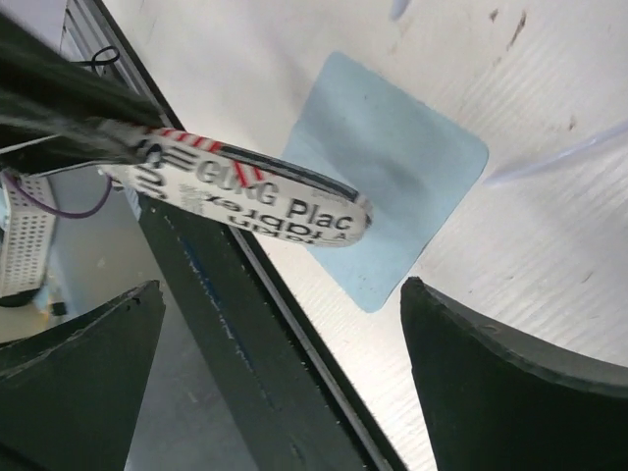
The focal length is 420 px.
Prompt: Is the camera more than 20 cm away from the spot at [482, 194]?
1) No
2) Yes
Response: 2

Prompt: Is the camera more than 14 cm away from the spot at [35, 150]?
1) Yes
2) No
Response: 1

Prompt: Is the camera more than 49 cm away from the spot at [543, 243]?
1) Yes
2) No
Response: 2

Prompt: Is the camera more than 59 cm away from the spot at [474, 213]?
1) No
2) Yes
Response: 1

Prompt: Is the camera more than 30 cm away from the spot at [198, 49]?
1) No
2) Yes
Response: 2

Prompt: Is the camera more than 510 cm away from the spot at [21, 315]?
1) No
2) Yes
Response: 1

